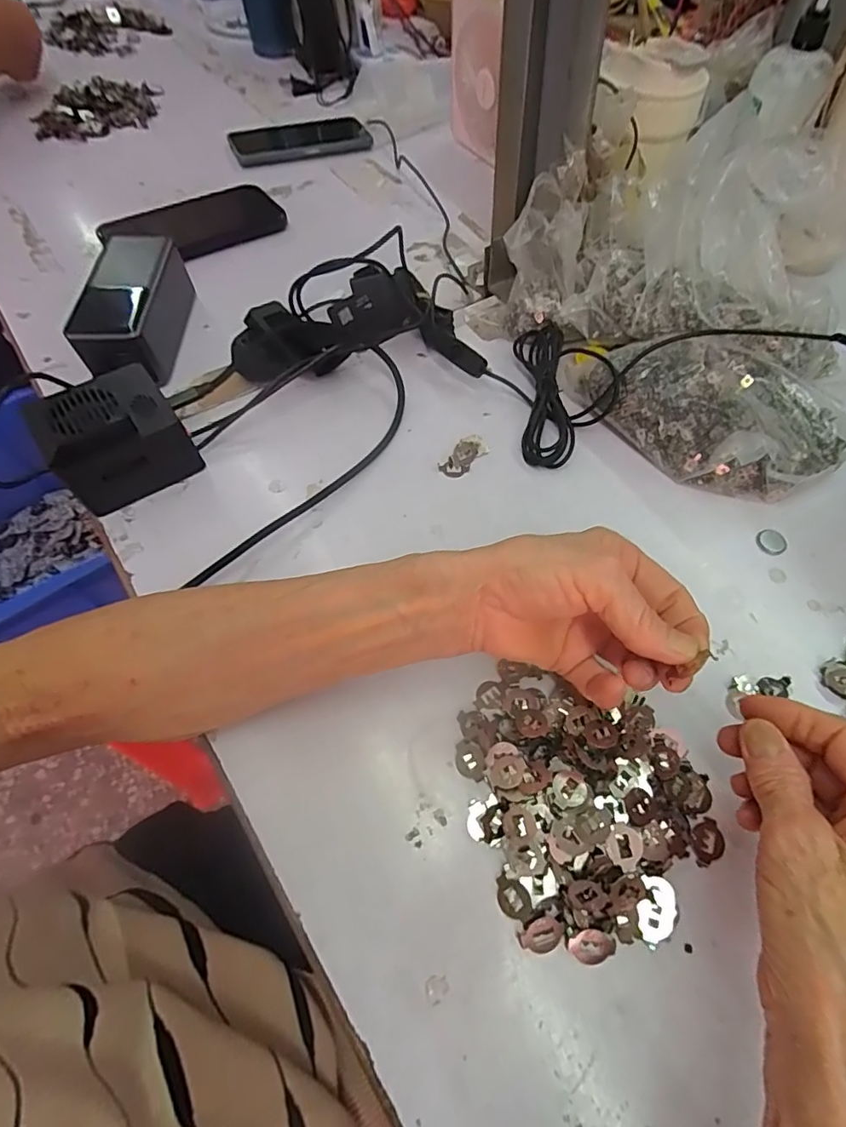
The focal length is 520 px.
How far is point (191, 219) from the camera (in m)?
0.513
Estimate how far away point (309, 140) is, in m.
0.625
